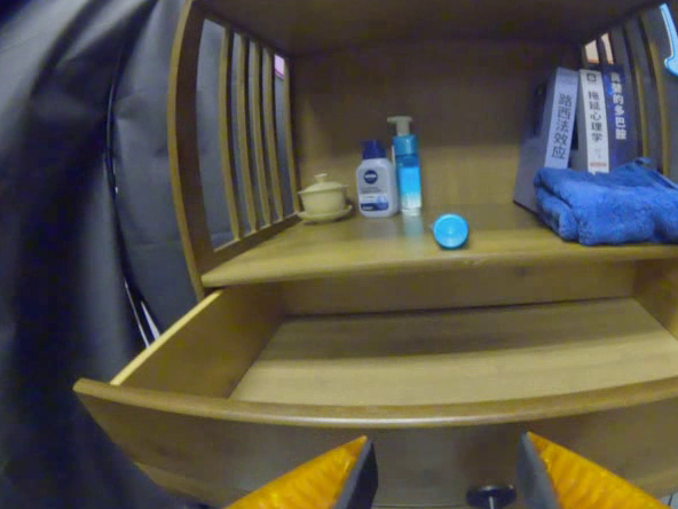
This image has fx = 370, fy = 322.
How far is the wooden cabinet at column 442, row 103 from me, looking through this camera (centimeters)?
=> Roughly 58 cm from the viewpoint.
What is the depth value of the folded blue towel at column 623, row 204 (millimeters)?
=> The depth is 245 mm.
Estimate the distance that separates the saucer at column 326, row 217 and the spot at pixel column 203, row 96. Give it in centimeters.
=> The distance is about 41 cm.
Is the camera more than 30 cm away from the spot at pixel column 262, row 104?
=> yes
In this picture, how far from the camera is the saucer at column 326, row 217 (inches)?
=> About 22 in.
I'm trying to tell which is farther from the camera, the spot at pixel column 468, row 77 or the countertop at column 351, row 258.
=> The spot at pixel column 468, row 77 is deeper.
